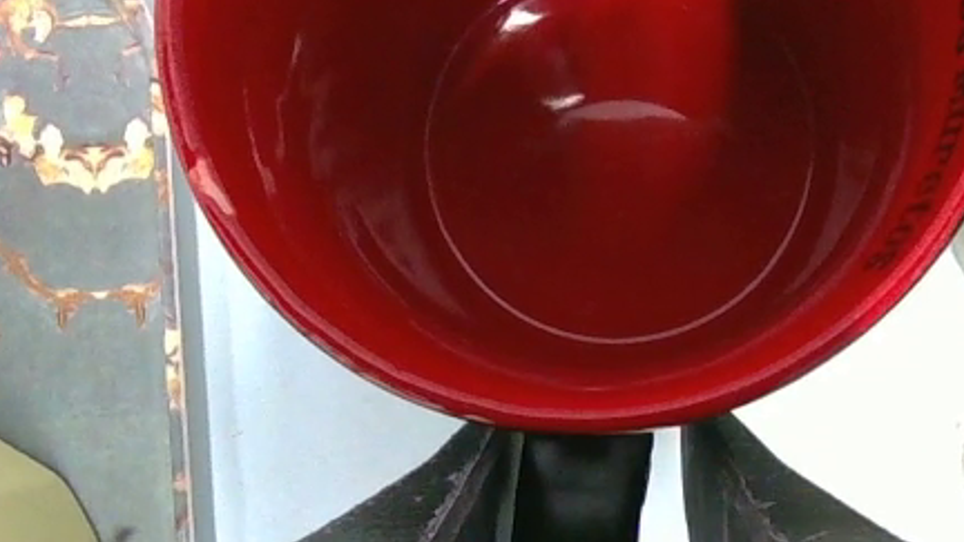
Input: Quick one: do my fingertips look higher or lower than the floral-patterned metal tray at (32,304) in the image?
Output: Lower
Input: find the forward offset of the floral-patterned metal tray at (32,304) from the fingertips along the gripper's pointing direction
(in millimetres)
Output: About 55 millimetres
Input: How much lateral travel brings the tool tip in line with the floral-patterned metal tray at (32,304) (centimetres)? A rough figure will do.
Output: 14 centimetres left
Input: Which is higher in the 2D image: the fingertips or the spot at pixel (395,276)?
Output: The spot at pixel (395,276)
